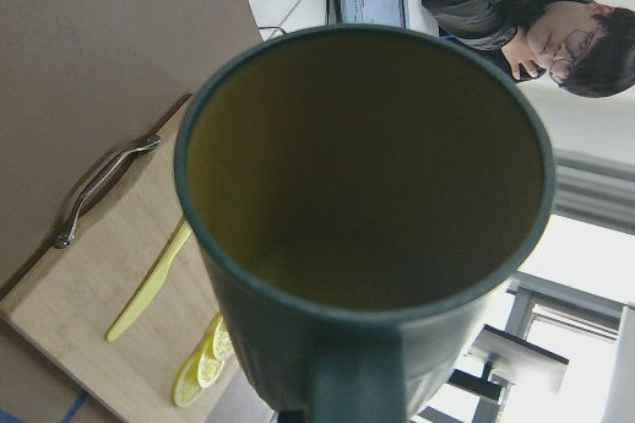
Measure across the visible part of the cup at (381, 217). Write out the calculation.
Physical size ~ 8.3 cm
Opposite edges: (312, 29), (442, 381)
Size in the image = sqrt((442 - 312)**2 + (381 - 29)**2) = 375 px
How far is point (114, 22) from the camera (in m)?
0.434
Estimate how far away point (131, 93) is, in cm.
46.3
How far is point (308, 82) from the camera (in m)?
0.143
